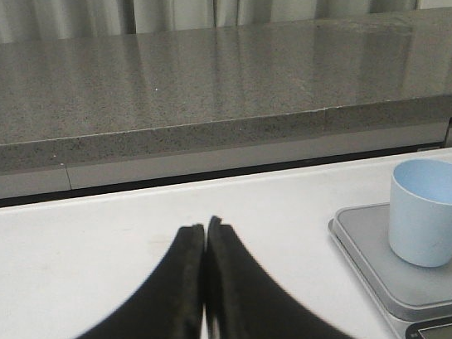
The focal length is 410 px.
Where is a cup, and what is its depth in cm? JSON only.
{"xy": [430, 189], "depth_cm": 39.9}
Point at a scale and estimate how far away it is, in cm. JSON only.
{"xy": [422, 301], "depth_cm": 35.9}
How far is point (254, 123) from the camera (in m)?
0.57
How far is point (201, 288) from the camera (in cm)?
9.5
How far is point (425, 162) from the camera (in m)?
0.40
